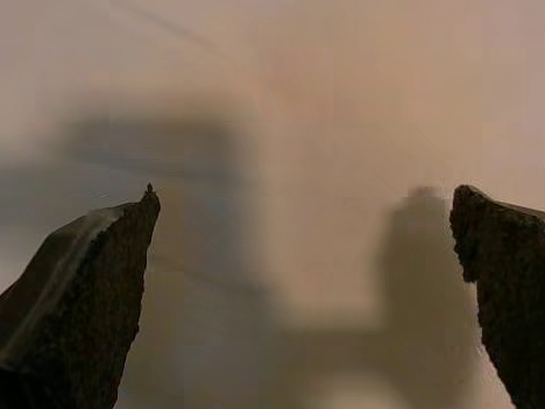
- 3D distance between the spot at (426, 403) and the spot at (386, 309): 21 millimetres
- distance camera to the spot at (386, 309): 109 millimetres
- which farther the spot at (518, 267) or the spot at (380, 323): the spot at (380, 323)
